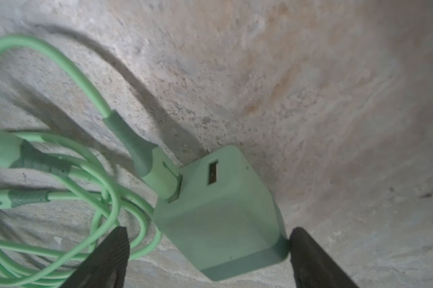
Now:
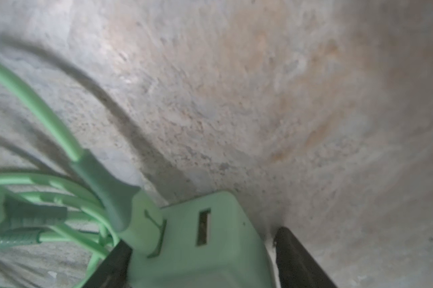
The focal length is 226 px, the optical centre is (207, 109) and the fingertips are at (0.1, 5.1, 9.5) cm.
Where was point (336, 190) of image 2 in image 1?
[303, 140]
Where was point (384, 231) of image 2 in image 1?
[349, 182]
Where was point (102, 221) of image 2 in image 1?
[103, 181]
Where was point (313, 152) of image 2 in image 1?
[279, 104]
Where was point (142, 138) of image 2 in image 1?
[136, 95]
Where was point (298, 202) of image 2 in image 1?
[272, 154]
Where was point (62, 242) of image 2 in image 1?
[68, 202]
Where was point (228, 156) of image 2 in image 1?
[209, 110]
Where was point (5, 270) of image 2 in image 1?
[13, 237]
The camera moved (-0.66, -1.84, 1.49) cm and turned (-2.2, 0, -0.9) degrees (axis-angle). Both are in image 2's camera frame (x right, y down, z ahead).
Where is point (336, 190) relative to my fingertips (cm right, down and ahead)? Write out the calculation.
In image 1: (303, 140)
Lens distortion: small
With the camera's turn undone = (303, 140) rotated by (2.2, 0, 0.9) degrees = (302, 133)
Shift in y = 133 - 190 = -57 px
Pixels from centre = 133 - 109 = 24 px
Depth = (focal length * move down - pixels from centre * move ahead) / shift = (226 * (-1.84) - 24 * 1.49) / (-57) = (-415.84 - 35.76) / (-57) = -451.6 / (-57) = 7.9 cm
Right of the camera: about 4.6 cm
Down from the camera: about 2.7 cm
From the fingertips = (right, down, depth) - fingertips = (4.6, 2.7, 7.9) - (0.1, 5.1, 9.5) = (4.5, -2.4, -1.6) cm
If I closed now, would that point be between the fingertips? no
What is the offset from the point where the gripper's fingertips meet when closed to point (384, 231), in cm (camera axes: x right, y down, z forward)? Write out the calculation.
In image 1: (349, 182)
Lens distortion: small
With the camera's turn undone = (349, 182) rotated by (2.2, 0, 0.9) degrees = (346, 175)
Shift in y = 175 - 231 = -56 px
Pixels from centre = 175 - 109 = 66 px
Depth = (focal length * move down - pixels from centre * move ahead) / shift = (226 * (-1.84) - 66 * 1.49) / (-56) = (-415.84 - 98.34) / (-56) = -514.18 / (-56) = 9.2 cm
Right of the camera: about 7.3 cm
Down from the camera: about 4.7 cm
From the fingertips = (right, down, depth) - fingertips = (7.3, 4.7, 9.2) - (0.1, 5.1, 9.5) = (7.2, -0.4, -0.3) cm
If I closed now, would that point be between the fingertips? no
